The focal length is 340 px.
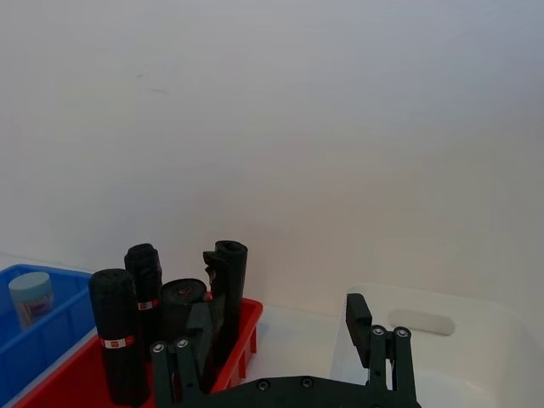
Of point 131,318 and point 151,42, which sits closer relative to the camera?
point 131,318

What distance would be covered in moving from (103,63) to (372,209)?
48.6 cm

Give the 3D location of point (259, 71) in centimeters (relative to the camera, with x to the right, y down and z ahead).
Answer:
(-1.5, -18.9, 47.5)

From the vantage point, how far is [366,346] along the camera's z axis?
13.5 cm

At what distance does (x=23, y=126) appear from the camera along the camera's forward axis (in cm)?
62.3

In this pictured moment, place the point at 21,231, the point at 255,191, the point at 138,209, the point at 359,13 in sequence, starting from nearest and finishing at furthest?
the point at 359,13
the point at 255,191
the point at 138,209
the point at 21,231

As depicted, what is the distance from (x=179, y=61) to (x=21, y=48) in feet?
0.998

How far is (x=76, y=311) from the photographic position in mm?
476

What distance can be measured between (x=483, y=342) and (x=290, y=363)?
0.245 m

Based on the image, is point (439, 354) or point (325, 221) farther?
point (325, 221)

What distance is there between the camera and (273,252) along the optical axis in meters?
0.560

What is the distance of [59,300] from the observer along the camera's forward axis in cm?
55.0

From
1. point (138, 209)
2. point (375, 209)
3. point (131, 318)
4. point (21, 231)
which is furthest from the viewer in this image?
point (21, 231)

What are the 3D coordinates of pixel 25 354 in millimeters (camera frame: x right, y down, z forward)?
(-297, 183, 403)

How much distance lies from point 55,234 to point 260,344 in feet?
1.624

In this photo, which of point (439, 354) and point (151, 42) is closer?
point (439, 354)

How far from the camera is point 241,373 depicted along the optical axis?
0.424 m

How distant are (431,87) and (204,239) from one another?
41.8 cm

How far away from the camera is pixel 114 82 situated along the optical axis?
0.544m

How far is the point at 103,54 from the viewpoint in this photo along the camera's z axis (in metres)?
0.534

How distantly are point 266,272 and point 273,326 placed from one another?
89 mm

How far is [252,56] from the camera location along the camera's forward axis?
471 millimetres

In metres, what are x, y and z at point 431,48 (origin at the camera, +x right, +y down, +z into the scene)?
(0.198, -0.192, 0.407)
